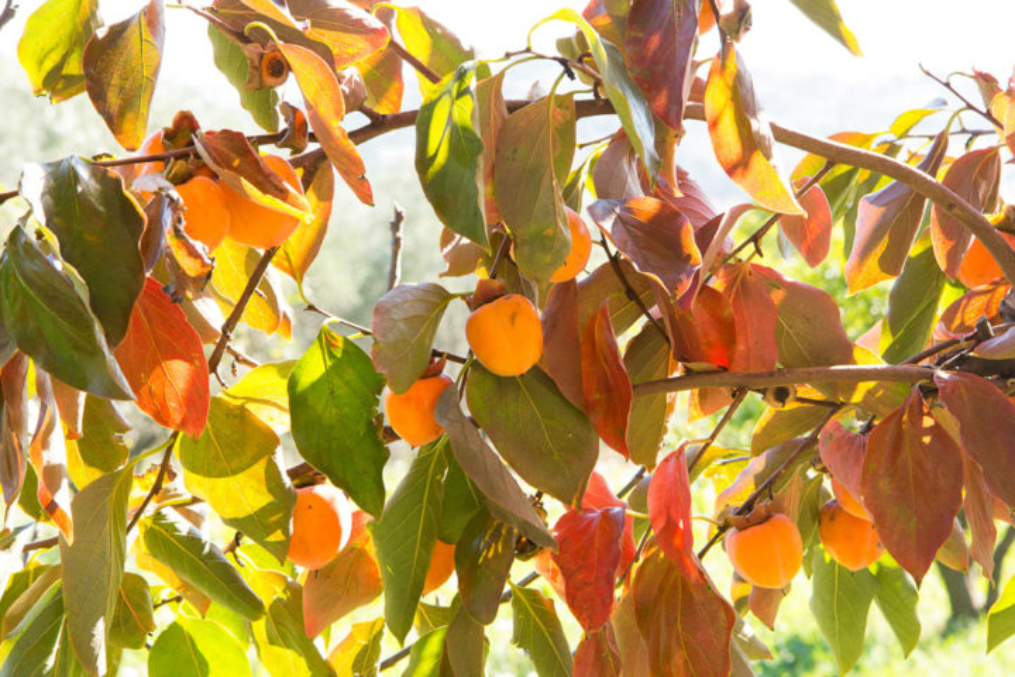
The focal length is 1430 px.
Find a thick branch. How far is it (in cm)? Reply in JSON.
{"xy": [787, 377], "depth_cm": 105.0}
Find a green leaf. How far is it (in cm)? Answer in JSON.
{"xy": [409, 536], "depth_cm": 105.6}
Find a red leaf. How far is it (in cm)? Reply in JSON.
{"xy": [912, 484], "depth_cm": 103.6}
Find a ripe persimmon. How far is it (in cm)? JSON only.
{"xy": [260, 216], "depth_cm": 97.6}
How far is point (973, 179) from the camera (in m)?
1.32
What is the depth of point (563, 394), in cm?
102.9
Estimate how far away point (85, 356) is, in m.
0.82
